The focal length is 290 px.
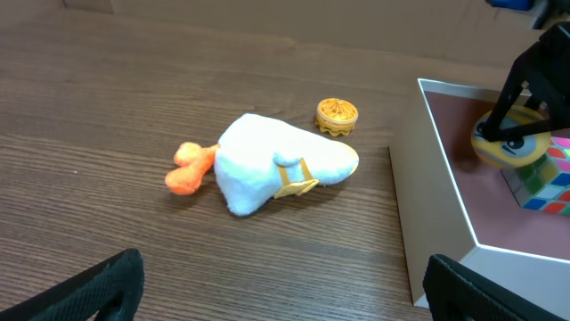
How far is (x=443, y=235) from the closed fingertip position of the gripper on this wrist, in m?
0.143

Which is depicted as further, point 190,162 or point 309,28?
point 309,28

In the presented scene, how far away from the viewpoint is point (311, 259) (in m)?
0.240

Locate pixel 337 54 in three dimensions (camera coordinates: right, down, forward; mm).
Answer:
(94, -195, 528)

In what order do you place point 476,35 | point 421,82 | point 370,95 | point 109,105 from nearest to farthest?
point 421,82
point 109,105
point 370,95
point 476,35

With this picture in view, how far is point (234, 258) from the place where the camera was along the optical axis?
23.6cm

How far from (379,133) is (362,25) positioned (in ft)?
0.884

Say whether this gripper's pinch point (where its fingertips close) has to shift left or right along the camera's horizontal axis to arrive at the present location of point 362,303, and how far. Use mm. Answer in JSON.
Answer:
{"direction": "right", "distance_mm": 58}

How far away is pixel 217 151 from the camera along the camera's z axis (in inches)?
9.41

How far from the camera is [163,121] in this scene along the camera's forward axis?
13.96 inches

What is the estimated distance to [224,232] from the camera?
0.829ft

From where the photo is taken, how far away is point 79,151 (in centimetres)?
30.8

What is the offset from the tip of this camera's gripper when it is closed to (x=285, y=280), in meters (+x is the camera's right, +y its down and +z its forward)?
(0.000, 0.059, 0.131)

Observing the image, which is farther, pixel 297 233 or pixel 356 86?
pixel 356 86

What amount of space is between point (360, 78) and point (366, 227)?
11.34 inches

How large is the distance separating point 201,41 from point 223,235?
0.406 m

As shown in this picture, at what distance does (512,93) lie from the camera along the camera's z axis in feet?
0.797

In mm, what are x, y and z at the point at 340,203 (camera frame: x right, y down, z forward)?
(53, 42, 286)

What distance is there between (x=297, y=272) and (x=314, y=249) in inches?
1.02

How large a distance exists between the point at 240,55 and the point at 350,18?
21.6cm

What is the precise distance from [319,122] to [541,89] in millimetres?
209

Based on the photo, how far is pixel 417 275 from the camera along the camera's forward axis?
0.728ft

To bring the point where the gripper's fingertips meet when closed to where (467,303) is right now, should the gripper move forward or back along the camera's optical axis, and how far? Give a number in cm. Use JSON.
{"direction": "back", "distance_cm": 2.1}

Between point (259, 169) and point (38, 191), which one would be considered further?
point (38, 191)

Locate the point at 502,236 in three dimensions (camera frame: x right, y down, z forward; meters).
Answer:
(0.204, 0.071, 0.270)

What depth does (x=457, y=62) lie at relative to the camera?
0.546m

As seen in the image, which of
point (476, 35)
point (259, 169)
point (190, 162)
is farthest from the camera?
point (476, 35)
